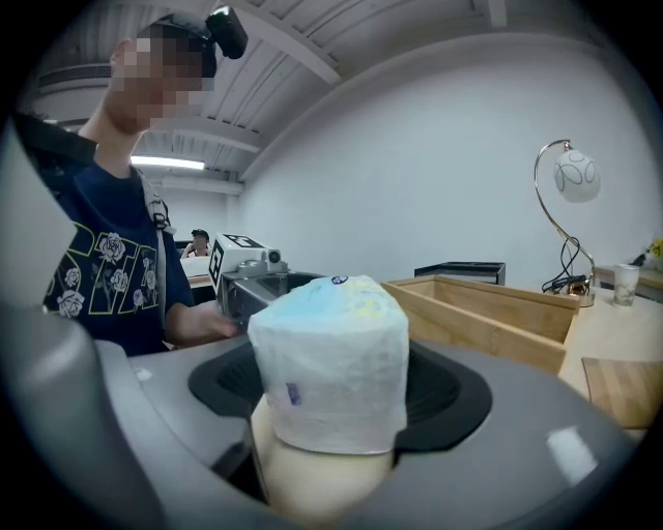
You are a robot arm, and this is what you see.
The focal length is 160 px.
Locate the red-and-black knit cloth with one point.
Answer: No red-and-black knit cloth visible
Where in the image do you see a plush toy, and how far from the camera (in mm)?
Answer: No plush toy in view
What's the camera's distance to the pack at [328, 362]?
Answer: Approximately 56mm
